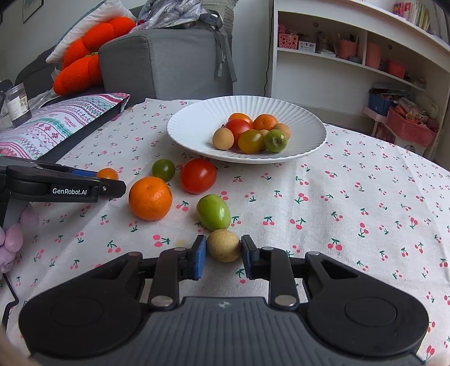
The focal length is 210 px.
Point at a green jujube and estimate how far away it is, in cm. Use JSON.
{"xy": [214, 212], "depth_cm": 17.1}
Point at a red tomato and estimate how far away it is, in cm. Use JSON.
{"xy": [198, 175], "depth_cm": 20.5}
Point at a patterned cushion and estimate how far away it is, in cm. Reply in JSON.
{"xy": [56, 121], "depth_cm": 30.0}
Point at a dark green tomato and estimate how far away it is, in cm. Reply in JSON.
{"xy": [164, 169], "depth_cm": 22.5}
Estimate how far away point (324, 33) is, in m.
0.80
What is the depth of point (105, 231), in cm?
18.0
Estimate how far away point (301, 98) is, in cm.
116.0
